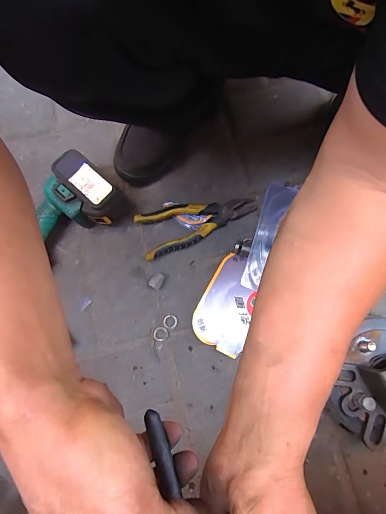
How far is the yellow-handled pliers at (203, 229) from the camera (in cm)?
55.0
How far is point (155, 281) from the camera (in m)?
0.523
